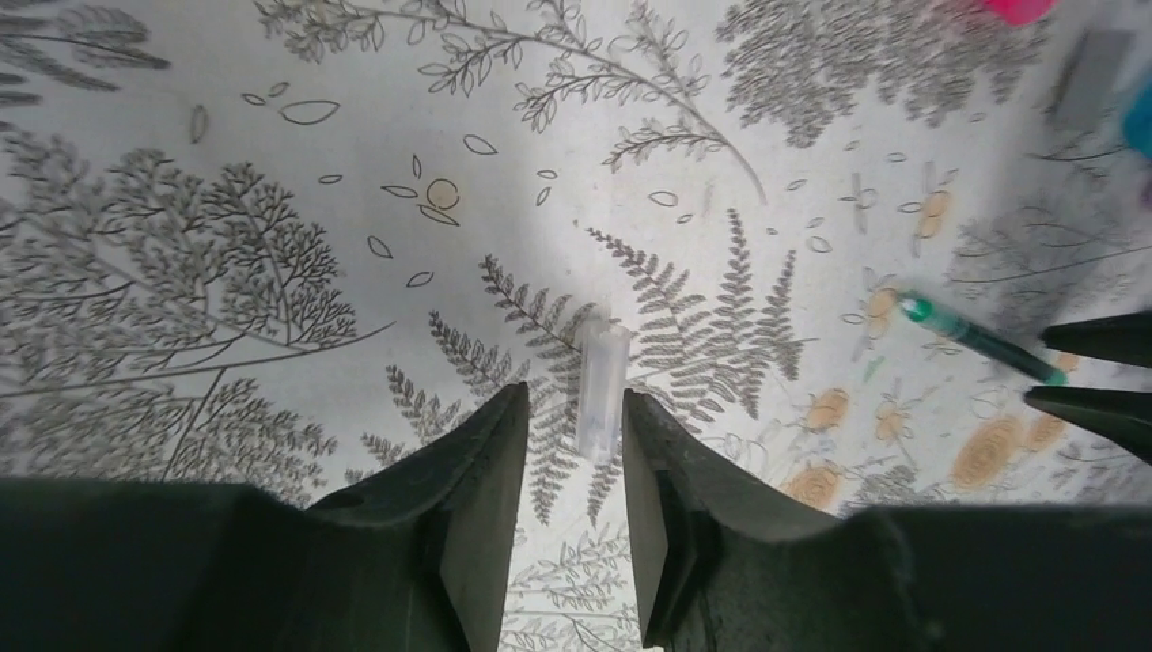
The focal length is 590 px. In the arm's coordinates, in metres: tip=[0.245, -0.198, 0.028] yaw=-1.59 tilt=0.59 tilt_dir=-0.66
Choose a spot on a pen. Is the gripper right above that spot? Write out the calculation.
Pen: pixel (925, 313)
Where the gripper would land: (544, 370)
Gap right in the image ≈ 0.147 m
Gap up in the image ≈ -0.002 m
Image right, in the arm's axes = (cos(yaw), sin(yaw)) = (cos(-1.59), sin(-1.59)) = (-0.019, -1.000)
Image up, in the arm's axes = (-sin(yaw), cos(yaw)) = (1.000, -0.019)
Move = gap right · image right + gap up · image up = 0.147 · (-0.019, -1.000) + (-0.002) · (1.000, -0.019) = (-0.005, -0.147) m
Target = tip + move = (0.245, -0.198) + (-0.005, -0.147) = (0.240, -0.345) m
Length of the move = √((-0.005)² + (-0.147)²) = 0.147 m
Lined up (within 0.02 m)? 0.147 ≥ 0.02, so no
